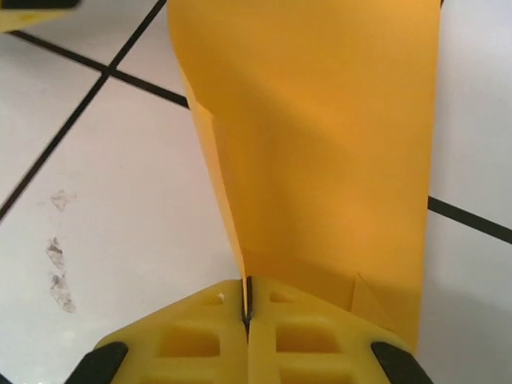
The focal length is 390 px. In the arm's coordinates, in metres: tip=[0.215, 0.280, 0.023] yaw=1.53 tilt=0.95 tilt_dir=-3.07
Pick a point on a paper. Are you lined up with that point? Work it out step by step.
Paper: at (309, 67)
Spot straight below the gripper: (256, 309)
Error right in the picture ≈ 0.021 m
Error up in the picture ≈ 0.073 m
Picture right, in the arm's axes = (cos(yaw), sin(yaw)) = (cos(1.53), sin(1.53)) = (0.041, 0.999)
Picture up, in the arm's axes = (-sin(yaw), cos(yaw)) = (-0.999, 0.041)
Move = error right × picture right + error up × picture up = 0.021 × (0.041, 0.999) + 0.073 × (-0.999, 0.041) = (-0.072, 0.024) m
Goal = tip + move = (0.215, 0.280) + (-0.072, 0.024) = (0.143, 0.304) m
Distance to move = √((-0.072)² + 0.024²) = 0.076 m
Lined up (within 0.02 m)? 0.076 ≥ 0.02, so no
